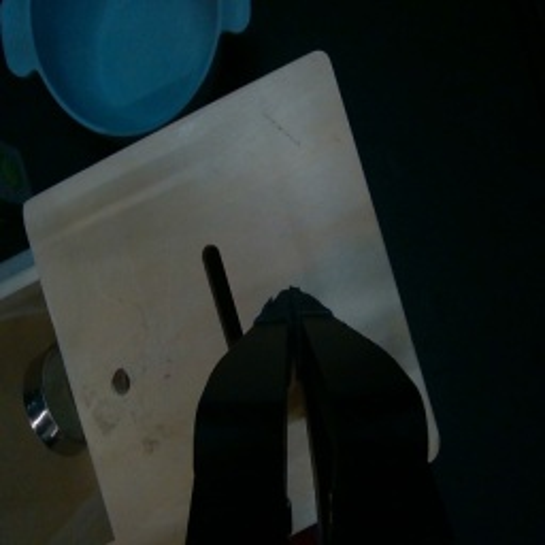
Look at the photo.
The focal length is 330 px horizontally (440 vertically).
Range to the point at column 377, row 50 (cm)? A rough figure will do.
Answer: 26 centimeters
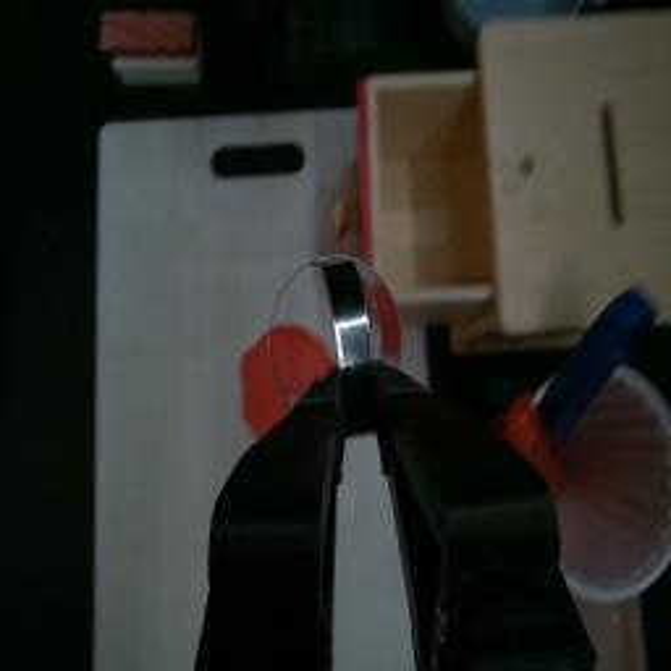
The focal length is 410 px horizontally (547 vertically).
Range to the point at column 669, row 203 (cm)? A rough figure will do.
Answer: 24 centimeters
